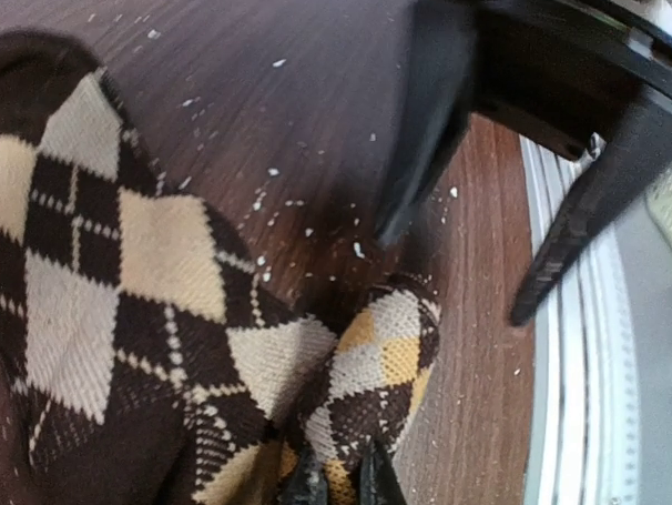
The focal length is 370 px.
the sock at x=385, y=356 to point x=180, y=234 dist (metres): 0.067
point x=292, y=28 to point x=488, y=373 dist (metres): 0.218
point x=380, y=256 to point x=192, y=53 dist (metres): 0.132
point x=231, y=457 to point x=343, y=279 dist (metres): 0.076
depth to the sock at x=385, y=356 (metres): 0.089
camera-to-point x=488, y=373 distance (metres): 0.150
farther object (point x=380, y=256 | point x=231, y=457): point x=380, y=256
